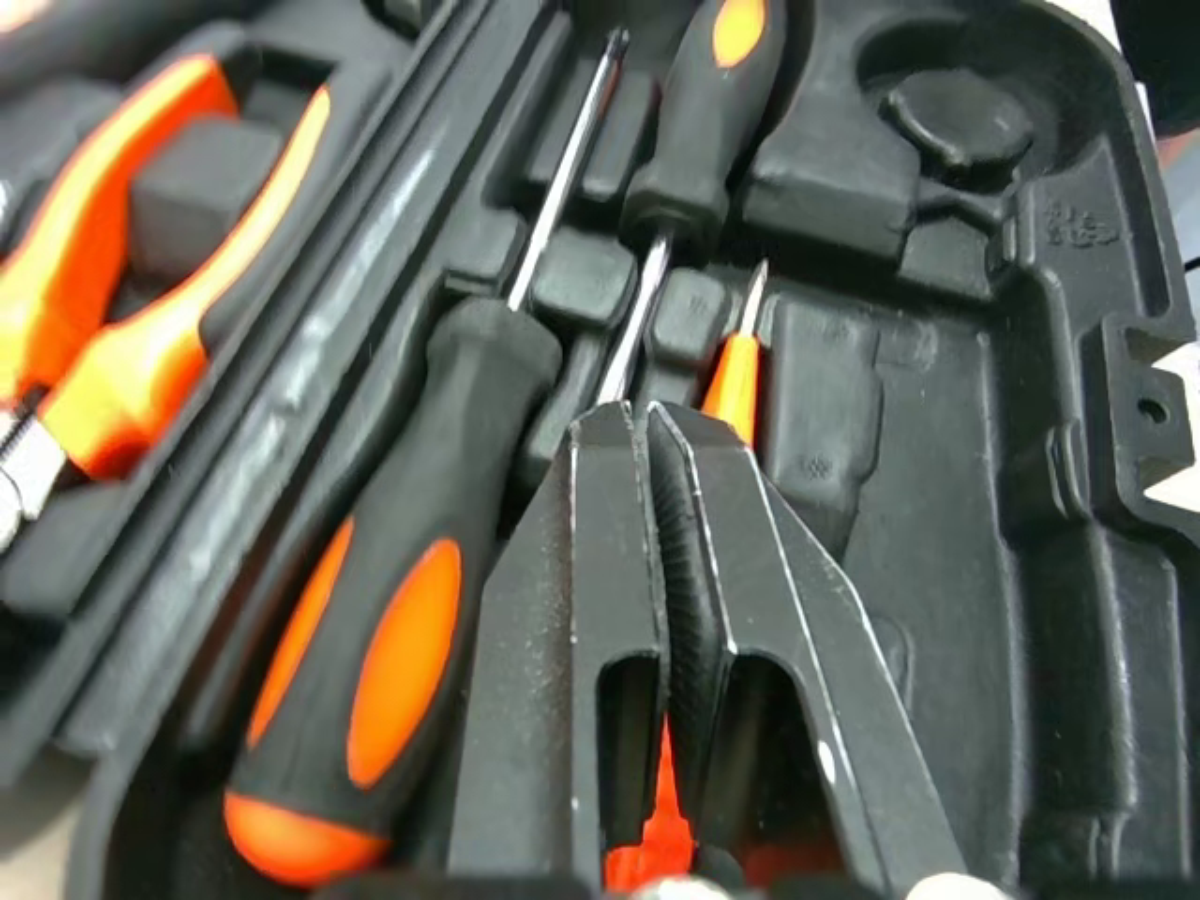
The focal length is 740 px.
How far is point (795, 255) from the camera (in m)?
0.160
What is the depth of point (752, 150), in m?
0.166
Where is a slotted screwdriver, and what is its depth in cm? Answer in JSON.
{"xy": [732, 51], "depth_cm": 16.6}
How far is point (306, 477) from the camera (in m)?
0.113
